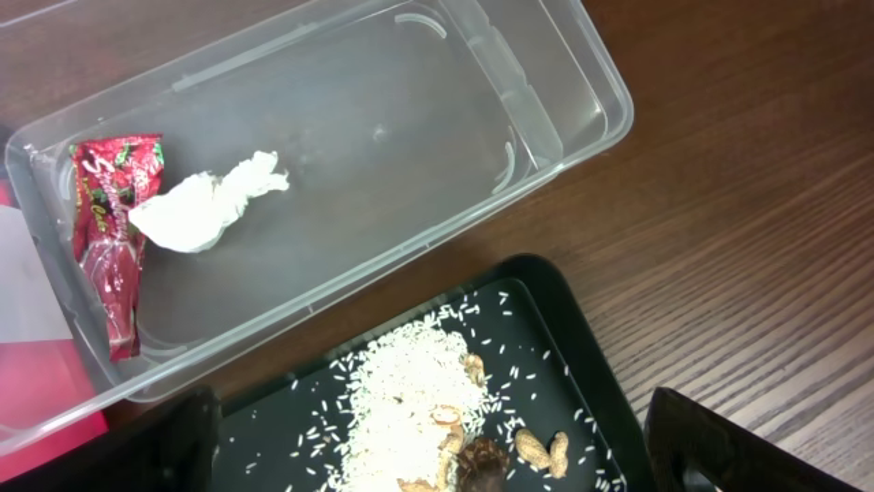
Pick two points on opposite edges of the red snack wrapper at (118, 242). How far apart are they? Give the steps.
Actual size ≈ 13.4 cm
Endpoints: (117, 137), (120, 359)
Size in pixels = √((120 − 117)² + (359 − 137)²) = 222 px
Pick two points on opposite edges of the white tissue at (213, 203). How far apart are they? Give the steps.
Actual size ≈ 7.8 cm
Endpoints: (150, 239), (273, 170)
Size in pixels = √((273 − 150)² + (239 − 170)²) = 141 px
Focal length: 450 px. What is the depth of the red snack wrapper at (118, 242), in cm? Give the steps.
Depth = focal length × actual size ÷ size in pixels = 450 × 13.4 ÷ 222 = 27.2 cm
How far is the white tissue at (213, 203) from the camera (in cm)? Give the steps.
Depth = focal length × actual size ÷ size in pixels = 450 × 7.8 ÷ 141 = 24.9 cm
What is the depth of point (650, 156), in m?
0.325
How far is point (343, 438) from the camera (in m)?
0.269
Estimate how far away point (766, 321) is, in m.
0.311
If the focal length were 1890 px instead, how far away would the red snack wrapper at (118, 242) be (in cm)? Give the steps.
Depth = focal length × actual size ÷ size in pixels = 1890 × 13.4 ÷ 222 = 114.1 cm
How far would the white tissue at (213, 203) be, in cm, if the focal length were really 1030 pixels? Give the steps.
Depth = focal length × actual size ÷ size in pixels = 1030 × 7.8 ÷ 141 = 57.0 cm
